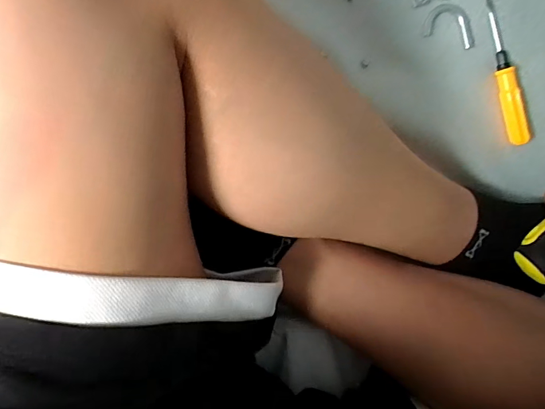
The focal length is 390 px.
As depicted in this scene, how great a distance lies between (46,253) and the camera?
0.593ft

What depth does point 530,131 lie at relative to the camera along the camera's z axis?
0.344m

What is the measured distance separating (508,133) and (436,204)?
131 millimetres

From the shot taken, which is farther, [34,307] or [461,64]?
[461,64]

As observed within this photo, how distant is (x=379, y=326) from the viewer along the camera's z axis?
0.299m

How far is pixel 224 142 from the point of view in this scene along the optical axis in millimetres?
212

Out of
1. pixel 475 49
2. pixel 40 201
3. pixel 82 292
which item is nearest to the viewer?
pixel 40 201

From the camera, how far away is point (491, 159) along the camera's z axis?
36.5 cm

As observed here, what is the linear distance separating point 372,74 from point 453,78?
7.8 cm

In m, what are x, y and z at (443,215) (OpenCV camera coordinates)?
(0.131, 0.009, 0.300)

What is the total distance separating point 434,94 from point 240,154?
0.754 feet

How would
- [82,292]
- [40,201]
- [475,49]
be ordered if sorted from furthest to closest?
[475,49]
[82,292]
[40,201]

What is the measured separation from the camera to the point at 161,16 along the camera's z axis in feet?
0.564

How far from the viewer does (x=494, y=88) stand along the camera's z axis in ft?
1.165

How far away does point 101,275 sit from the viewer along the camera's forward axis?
19.4 cm

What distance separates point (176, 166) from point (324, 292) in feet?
0.519

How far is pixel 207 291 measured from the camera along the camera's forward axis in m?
0.235

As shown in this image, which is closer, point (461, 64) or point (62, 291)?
point (62, 291)

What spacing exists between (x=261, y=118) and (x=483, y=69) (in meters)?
0.256

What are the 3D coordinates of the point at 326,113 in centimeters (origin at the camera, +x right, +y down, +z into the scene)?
(3.2, -5.4, 23.0)

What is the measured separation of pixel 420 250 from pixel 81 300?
24.1cm

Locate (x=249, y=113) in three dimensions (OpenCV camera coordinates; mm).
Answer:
(-12, -47, 203)

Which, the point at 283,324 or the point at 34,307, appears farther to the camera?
the point at 283,324
